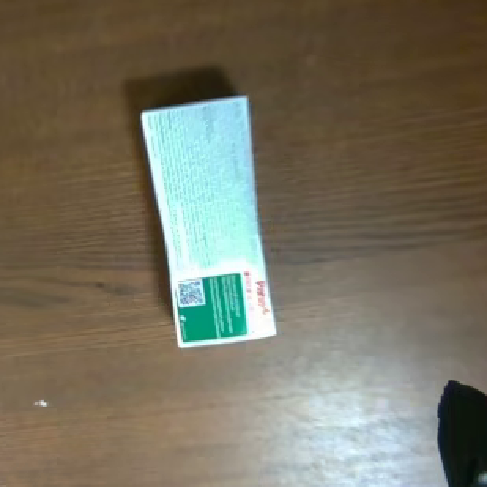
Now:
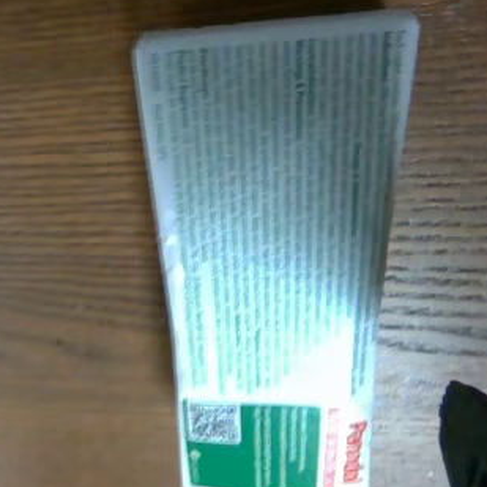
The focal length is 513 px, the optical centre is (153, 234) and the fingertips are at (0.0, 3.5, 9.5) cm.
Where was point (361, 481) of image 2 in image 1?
[269, 320]
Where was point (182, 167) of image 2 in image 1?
[163, 160]
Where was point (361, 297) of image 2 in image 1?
[248, 210]
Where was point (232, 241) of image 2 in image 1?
[188, 190]
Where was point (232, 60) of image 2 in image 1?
[180, 116]
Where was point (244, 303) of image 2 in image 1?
[197, 220]
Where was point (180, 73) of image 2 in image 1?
[160, 121]
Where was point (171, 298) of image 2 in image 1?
[163, 226]
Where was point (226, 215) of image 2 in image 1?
[184, 179]
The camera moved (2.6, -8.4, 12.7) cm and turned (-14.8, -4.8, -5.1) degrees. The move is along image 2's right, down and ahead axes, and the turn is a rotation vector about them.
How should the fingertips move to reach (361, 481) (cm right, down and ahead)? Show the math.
Match in image 1: (269, 320)
Lens distortion: small
Without the rotation = (269, 320) rotated by (14.8, 4.8, 5.1) degrees = (311, 199)
Disparity in y = 199 - 481 = -282 px
Pixels from centre = 199 - 234 = -35 px
Depth = (focal length * move down - pixels from centre * move ahead) / disparity = (513 * (-8.4) - (-35) * 12.7) / (-282) = (-4309.2 - (-444.5)) / (-282) = -3864.7 / (-282) = 13.7 cm
Right of the camera = (x - centre x) * depth / focal length = (361 - 153) * 13.7 / 513 = 5.6 cm
Down from the camera = (y - centre y) * depth / focal length = (481 - 234) * 13.7 / 513 = 6.6 cm
Offset = (right, down, depth) - fingertips = (5.6, 6.6, 13.7) - (0.0, 3.5, 9.5) = (5.6, 3.1, 4.2) cm
Would closing now pinch that exact spot? no
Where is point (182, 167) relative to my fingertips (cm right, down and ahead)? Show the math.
Match in image 1: (163, 160)
Lens distortion: small
Without the rotation = (163, 160) rotated by (14.8, 4.8, 5.1) degrees = (222, 19)
Disparity in y = 19 - 167 = -148 px
Pixels from centre = 19 - 234 = -215 px
Depth = (focal length * move down - pixels from centre * move ahead) / disparity = (513 * (-8.4) - (-215) * 12.7) / (-148) = (-4309.2 - (-2730.5)) / (-148) = -1578.7 / (-148) = 10.7 cm
Right of the camera = (x - centre x) * depth / focal length = (182 - 153) * 10.7 / 513 = 0.6 cm
Down from the camera = (y - centre y) * depth / focal length = (167 - 234) * 10.7 / 513 = -1.4 cm
Offset = (right, down, depth) - fingertips = (0.6, -1.4, 10.7) - (0.0, 3.5, 9.5) = (0.6, -4.9, 1.2) cm
Would closing now pinch that exact spot? no
